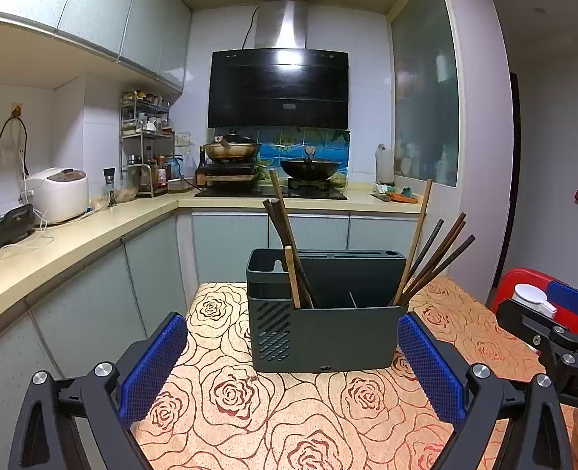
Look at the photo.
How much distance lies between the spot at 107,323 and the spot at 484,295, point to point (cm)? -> It comes to 151.6cm.
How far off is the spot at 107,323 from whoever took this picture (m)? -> It's roughly 0.611m from the lens.
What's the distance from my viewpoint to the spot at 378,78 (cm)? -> The spot at 378,78 sits about 145.4cm away.
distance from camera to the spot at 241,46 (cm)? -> About 138.3cm from the camera.
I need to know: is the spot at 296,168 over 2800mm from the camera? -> No.
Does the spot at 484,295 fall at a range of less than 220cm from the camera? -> Yes.
